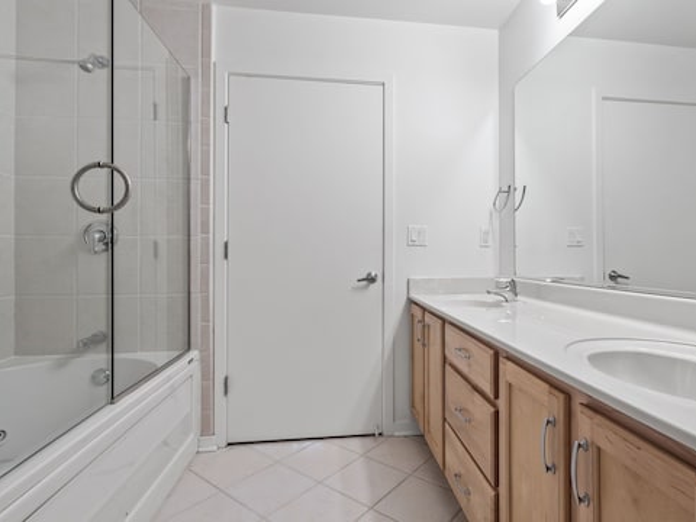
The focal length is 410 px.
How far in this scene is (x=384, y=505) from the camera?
1.61m

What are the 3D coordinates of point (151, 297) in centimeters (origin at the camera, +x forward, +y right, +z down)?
(184, -81, 16)

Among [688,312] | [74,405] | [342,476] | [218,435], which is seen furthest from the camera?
[218,435]

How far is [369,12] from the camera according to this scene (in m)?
2.16

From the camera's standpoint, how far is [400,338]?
7.38 feet

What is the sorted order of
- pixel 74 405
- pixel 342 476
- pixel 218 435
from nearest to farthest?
1. pixel 74 405
2. pixel 342 476
3. pixel 218 435

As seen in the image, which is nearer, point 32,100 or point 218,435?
point 32,100

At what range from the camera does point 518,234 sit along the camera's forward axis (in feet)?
6.77

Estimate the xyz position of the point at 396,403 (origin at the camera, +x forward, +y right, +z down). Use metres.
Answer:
(2.24, 0.27, 0.78)

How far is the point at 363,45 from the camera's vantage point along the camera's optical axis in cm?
223

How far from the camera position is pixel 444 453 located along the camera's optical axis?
160 centimetres

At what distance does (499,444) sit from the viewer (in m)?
1.07

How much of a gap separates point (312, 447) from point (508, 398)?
1.40 meters

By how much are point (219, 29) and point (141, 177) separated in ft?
3.15

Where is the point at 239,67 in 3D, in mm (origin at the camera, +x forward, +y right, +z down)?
(2178, -539, -988)

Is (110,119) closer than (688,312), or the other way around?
(688,312)

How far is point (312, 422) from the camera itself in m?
2.21

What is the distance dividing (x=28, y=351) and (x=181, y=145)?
1.07 metres

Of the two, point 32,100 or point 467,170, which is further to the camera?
point 467,170

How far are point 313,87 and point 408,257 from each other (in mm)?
1032

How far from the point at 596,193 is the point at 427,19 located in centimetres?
138

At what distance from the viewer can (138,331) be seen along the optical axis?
67.4 inches

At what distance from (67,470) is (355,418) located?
54.3 inches
